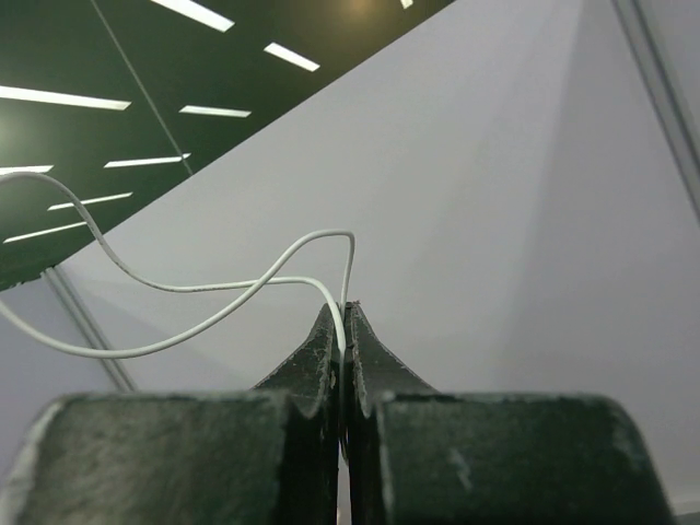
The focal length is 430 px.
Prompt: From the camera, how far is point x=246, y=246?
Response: 85.6 cm

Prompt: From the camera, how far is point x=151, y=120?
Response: 351.0 cm

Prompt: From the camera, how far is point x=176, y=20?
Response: 291.4 cm

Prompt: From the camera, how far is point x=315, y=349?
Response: 10.2 cm

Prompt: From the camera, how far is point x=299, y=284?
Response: 85.8 cm

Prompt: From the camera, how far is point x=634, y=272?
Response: 67.7 cm

